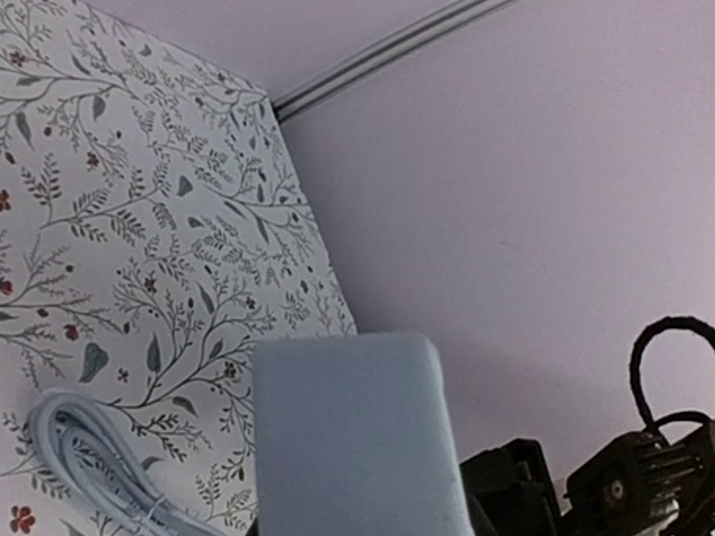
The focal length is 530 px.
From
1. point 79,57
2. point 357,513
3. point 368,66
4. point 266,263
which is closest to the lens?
point 357,513

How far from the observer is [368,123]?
803 millimetres

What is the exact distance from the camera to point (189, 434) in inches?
15.10

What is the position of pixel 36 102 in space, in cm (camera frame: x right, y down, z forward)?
(-25.1, -12.6, 35.5)

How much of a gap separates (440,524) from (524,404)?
28.07 inches

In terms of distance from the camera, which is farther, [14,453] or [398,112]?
[398,112]

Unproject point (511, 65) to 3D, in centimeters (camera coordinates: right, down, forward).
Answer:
(22.4, -29.5, 72.1)

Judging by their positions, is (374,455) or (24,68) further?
(24,68)

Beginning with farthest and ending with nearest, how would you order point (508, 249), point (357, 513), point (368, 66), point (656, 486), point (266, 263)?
point (368, 66) > point (508, 249) > point (266, 263) > point (656, 486) > point (357, 513)

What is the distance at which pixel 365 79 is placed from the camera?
2.636ft

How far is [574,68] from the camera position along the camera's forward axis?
0.688 m

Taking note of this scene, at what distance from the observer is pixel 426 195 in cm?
77.0

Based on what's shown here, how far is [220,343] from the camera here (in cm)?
46.5

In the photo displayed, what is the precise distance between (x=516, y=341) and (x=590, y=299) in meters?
0.119

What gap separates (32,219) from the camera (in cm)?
32.2

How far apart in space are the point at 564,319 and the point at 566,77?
0.343 m

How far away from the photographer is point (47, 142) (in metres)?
0.356

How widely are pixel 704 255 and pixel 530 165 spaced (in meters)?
0.279

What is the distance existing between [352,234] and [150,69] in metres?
0.398

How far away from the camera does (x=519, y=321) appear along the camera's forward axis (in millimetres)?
723

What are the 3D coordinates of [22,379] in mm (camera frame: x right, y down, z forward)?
(-199, 68, 274)

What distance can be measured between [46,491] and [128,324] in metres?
0.146

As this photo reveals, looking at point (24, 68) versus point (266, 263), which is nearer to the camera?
point (24, 68)
